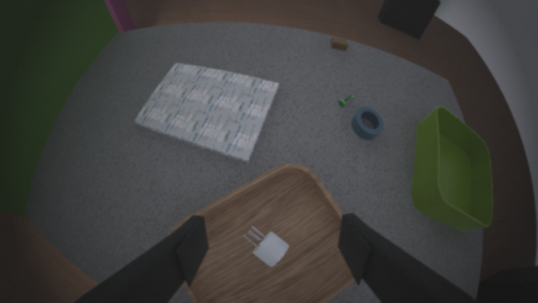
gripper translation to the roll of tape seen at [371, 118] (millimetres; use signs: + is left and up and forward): -157, 79, 182
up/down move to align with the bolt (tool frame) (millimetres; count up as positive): 108
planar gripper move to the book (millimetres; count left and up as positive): 89, 89
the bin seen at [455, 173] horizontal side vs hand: right
